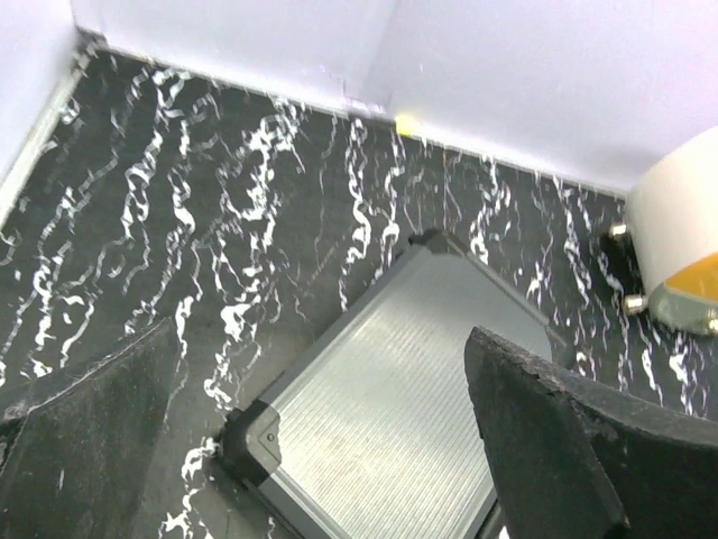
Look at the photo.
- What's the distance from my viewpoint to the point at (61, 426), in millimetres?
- 80 millimetres
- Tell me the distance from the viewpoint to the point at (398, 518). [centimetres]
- 38.5 centimetres
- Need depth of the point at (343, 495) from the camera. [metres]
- 0.378 metres
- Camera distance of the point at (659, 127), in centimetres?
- 73.7 centimetres
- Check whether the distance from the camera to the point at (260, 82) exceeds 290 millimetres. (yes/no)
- yes
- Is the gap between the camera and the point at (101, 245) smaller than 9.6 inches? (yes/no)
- no
